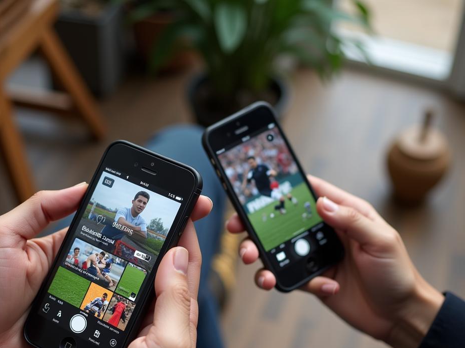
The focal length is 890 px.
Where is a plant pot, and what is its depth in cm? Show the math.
Position in the image: (219, 111)
Edges: (190, 102), (287, 97)
Apparent size = √((287 - 190)² + (102 - 97)²) = 97 px
Real size ≈ 20.1 cm
Distance from the camera = focal length × real size / apparent size = 890 × 20.1 / 97 = 184.4 cm
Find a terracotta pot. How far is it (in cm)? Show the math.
Position in the image: (418, 162)
Edges: (404, 203), (431, 114)
Apparent size = √((431 - 404)² + (203 - 114)²) = 93 px
Real size ≈ 18.9 cm
Distance from the camera = focal length × real size / apparent size = 890 × 18.9 / 93 = 180.9 cm
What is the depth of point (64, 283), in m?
1.02
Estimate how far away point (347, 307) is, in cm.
115.8
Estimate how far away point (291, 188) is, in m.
1.16
